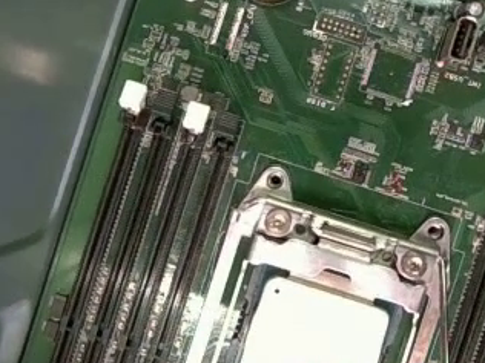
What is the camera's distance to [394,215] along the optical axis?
20.1cm

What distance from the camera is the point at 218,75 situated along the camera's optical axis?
0.663 feet

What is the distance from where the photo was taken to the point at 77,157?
202mm

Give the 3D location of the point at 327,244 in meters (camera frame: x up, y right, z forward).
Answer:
(-0.020, 0.028, 0.197)

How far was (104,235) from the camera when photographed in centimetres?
20.4

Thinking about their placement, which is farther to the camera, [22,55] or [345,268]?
[345,268]

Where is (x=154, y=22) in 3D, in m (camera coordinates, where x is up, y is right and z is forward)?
(0.054, -0.029, 0.203)

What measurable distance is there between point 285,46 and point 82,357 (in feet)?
0.41

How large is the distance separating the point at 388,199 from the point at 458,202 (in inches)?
0.91

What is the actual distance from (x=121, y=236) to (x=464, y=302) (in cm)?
11.5

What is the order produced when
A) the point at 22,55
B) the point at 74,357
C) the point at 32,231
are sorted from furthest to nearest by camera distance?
1. the point at 74,357
2. the point at 32,231
3. the point at 22,55

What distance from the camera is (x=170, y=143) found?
20.0 cm

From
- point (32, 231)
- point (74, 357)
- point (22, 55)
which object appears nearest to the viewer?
point (22, 55)

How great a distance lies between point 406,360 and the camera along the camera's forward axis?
0.660ft

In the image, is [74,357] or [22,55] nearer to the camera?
[22,55]

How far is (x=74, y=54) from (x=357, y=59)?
0.09 m

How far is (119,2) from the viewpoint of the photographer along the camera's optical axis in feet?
0.64

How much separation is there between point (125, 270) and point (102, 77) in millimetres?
64

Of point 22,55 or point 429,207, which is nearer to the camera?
point 22,55

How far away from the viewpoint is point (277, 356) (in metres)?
0.20

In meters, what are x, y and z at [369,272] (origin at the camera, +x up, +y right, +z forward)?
(-0.029, 0.041, 0.195)

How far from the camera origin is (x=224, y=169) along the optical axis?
0.659 feet

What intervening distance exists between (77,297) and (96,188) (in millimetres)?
36
